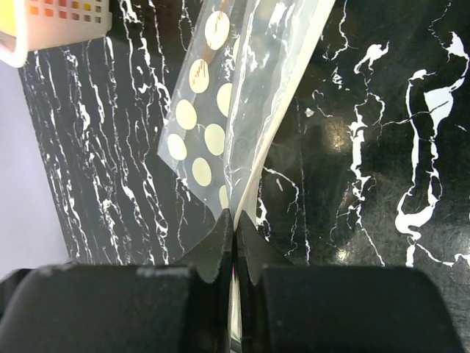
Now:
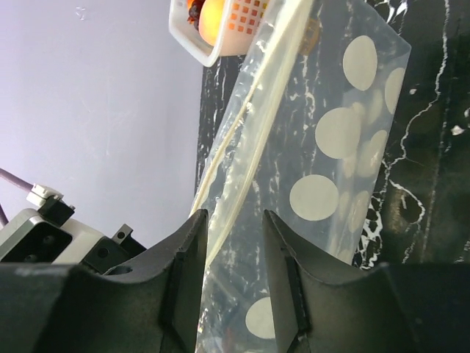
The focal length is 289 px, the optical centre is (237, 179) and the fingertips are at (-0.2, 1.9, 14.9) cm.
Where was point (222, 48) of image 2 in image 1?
[30, 40]
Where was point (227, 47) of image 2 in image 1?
[37, 37]
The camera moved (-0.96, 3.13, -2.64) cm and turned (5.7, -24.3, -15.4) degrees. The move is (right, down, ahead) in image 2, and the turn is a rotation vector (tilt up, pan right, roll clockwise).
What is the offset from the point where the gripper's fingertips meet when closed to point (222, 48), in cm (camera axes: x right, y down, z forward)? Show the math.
Match in image 1: (30, 40)
Lens distortion: small
Corrected for the turn = (30, 40) rotated by (-5.7, 24.3, 15.4) degrees = (213, 66)
Parallax in y = 66 - 48 = 18 px
Pixels from centre = 66 - 179 = -113 px
Depth = (focal length * move down - pixels from centre * move ahead) / parallax = (289 * 3.13 - (-113) * (-2.64)) / 18 = (904.57 - 298.32) / 18 = 606.25 / 18 = 33.7 cm
Right of the camera ~ -1.9 cm
Down from the camera ~ -15.4 cm
From the fingertips = (right, down, depth) - fingertips = (-1.9, -15.4, 33.7) - (-0.2, 1.9, 14.9) = (-1.7, -17.3, 18.8) cm
Is that point where the fingertips would close? no
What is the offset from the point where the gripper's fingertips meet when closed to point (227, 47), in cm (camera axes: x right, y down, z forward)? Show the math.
Match in image 1: (37, 37)
Lens distortion: small
Corrected for the turn = (37, 37) rotated by (-5.7, 24.3, 15.4) degrees = (219, 64)
Parallax in y = 64 - 47 = 17 px
Pixels from centre = 64 - 179 = -115 px
Depth = (focal length * move down - pixels from centre * move ahead) / parallax = (289 * 3.13 - (-115) * (-2.64)) / 17 = (904.57 - 303.6) / 17 = 600.97 / 17 = 35.4 cm
Right of the camera ~ -1.3 cm
Down from the camera ~ -16.3 cm
From the fingertips = (right, down, depth) - fingertips = (-1.3, -16.3, 35.4) - (-0.2, 1.9, 14.9) = (-1.1, -18.2, 20.5) cm
Is that point where the fingertips would close? no
